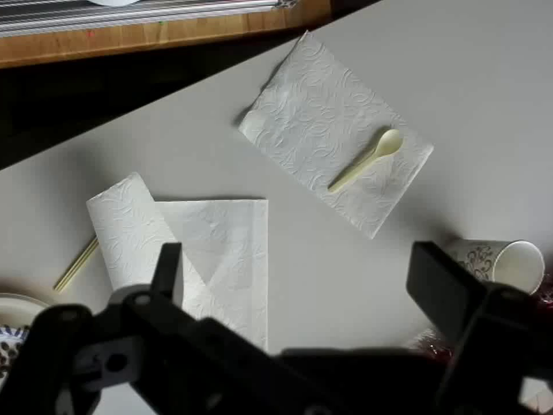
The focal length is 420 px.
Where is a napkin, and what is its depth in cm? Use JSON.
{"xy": [326, 124], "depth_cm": 62.9}
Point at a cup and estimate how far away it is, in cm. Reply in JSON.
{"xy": [502, 262], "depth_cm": 63.4}
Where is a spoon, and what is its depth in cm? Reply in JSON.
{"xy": [367, 161], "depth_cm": 64.5}
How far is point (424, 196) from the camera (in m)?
0.68
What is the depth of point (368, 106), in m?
0.64
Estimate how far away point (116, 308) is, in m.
0.12
